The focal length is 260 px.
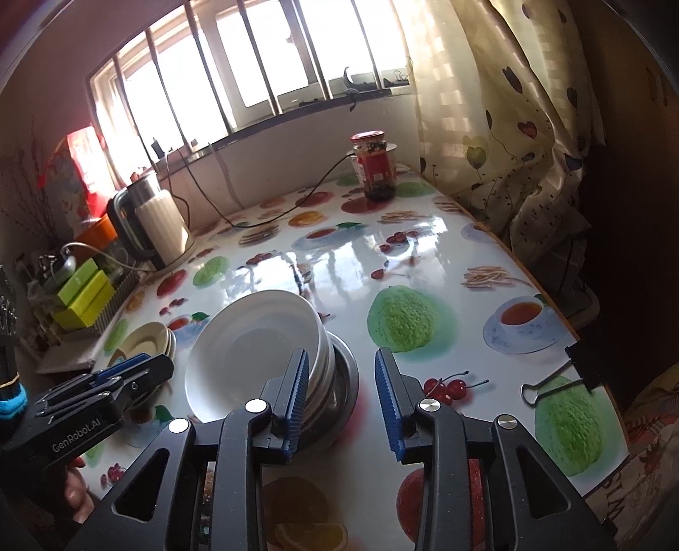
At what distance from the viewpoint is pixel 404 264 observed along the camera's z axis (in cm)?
32.7

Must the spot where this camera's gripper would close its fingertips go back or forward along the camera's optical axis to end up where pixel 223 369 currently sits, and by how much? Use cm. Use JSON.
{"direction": "forward", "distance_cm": 4.1}

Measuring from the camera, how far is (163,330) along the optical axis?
1.013ft

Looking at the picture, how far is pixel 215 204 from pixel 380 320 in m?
0.659

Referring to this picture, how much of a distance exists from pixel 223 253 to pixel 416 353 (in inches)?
17.44

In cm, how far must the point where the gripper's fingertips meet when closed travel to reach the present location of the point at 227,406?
8.9

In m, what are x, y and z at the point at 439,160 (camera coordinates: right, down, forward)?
(0.238, -0.303, 0.532)

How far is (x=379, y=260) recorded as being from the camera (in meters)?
0.347

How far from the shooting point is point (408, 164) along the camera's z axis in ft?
2.181

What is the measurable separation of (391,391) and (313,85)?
787 millimetres

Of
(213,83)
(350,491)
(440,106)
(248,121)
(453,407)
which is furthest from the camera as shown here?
(248,121)

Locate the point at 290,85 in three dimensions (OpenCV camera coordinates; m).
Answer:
(-0.144, -0.593, 0.587)

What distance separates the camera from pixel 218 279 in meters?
0.432

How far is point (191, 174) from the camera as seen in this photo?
2.063 feet

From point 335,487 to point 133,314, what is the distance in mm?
539

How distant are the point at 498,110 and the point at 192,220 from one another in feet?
2.964

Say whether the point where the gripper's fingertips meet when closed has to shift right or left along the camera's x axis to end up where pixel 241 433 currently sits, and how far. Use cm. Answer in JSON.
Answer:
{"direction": "left", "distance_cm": 2.9}

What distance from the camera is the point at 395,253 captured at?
1.148ft

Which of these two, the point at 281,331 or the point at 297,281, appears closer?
the point at 281,331

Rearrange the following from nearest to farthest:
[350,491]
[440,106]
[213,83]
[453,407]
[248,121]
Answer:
[350,491] < [453,407] < [440,106] < [213,83] < [248,121]

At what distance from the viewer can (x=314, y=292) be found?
1.098 ft

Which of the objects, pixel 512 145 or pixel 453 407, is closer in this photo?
pixel 453 407

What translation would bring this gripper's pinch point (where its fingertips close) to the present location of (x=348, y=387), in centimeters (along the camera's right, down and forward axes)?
(0.6, 3.5, 4.9)

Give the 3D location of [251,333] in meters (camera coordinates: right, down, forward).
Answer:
(-0.065, 0.034, 0.185)

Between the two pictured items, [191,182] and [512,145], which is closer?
[512,145]

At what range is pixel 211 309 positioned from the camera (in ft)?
1.206

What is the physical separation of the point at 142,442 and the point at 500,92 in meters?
0.917
